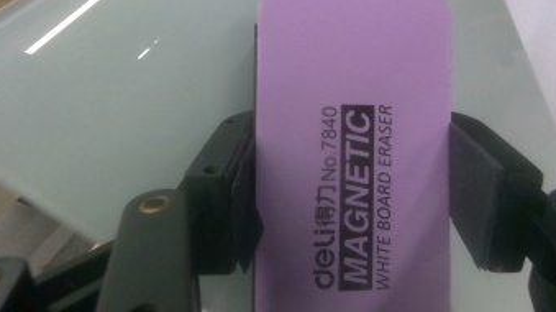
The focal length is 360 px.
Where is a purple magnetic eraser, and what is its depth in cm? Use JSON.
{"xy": [353, 96], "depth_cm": 8.2}
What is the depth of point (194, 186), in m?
0.07
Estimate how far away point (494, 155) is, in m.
0.07
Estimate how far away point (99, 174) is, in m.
0.09
